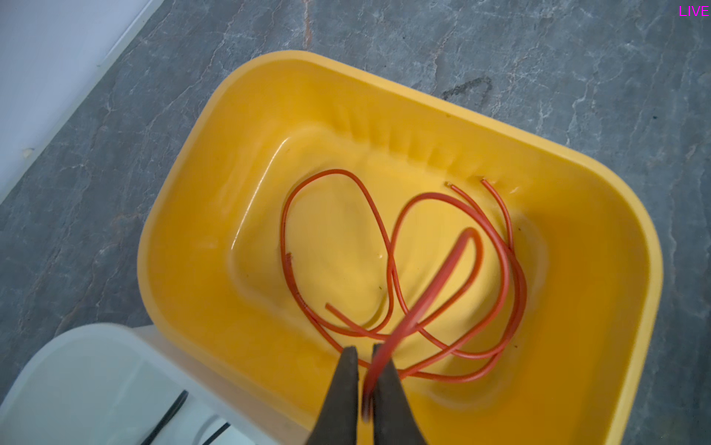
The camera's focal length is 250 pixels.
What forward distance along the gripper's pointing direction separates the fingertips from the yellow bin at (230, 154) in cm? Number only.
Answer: 10.6
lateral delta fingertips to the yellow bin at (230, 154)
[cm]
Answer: left 8.4
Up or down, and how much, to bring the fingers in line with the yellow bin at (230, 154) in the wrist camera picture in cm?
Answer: up 4.9
